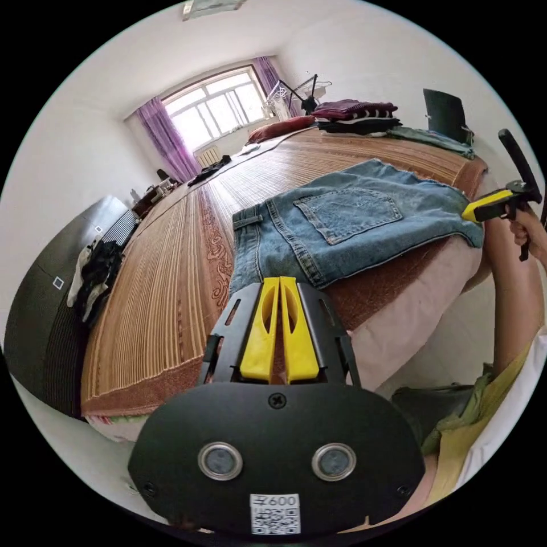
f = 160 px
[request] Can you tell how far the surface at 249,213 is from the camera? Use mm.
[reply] 447 mm
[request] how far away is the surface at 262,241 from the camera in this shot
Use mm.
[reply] 381 mm
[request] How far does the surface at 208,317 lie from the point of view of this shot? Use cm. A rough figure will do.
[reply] 35 cm
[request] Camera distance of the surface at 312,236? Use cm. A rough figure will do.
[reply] 35 cm
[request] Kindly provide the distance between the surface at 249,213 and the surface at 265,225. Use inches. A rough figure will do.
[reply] 3 in
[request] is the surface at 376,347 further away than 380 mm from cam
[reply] no
